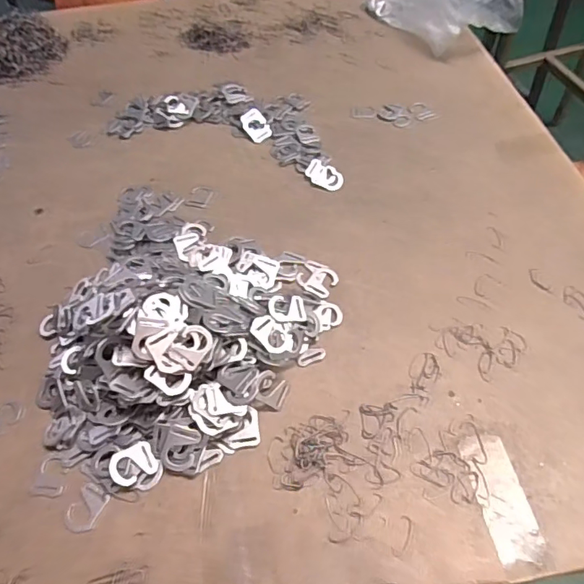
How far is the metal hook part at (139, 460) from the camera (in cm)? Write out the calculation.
Endpoints: (109, 476), (153, 454)
True size ≈ 5.1 cm
Size in the image = sqrt((153 - 109)^2 + (476 - 454)^2) = 49 px
Focal length ≈ 490 px
Depth = focal length * true size / size in the image = 490 * 5.1 / 49 = 51.0 cm
